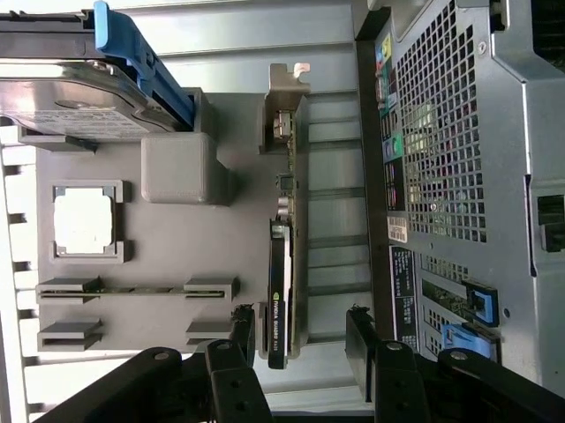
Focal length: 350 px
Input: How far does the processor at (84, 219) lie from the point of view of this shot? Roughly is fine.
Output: 0.26 metres.
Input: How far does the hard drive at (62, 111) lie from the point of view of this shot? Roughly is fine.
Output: 0.18 metres.
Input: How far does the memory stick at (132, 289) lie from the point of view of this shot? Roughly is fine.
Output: 0.27 metres.
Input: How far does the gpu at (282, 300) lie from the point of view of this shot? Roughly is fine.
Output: 0.21 metres.
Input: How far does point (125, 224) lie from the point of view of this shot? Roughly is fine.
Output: 0.28 metres.
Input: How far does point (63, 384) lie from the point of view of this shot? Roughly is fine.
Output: 0.29 metres.
